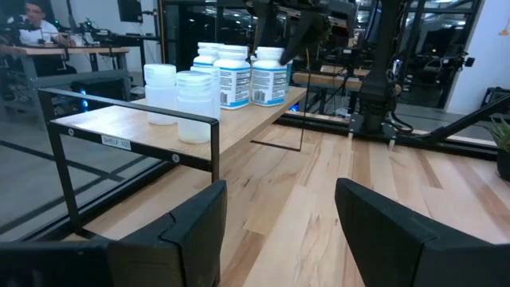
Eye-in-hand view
Along the line the hand is pointing, how far ahead of the fingertips does the white bottle at pixel column 233, row 64 lie? Give it in inches. Round it.
Answer: 10 inches
Is the white bottle at pixel column 233, row 64 positioned to the left or right of the gripper in this frame?
Answer: left
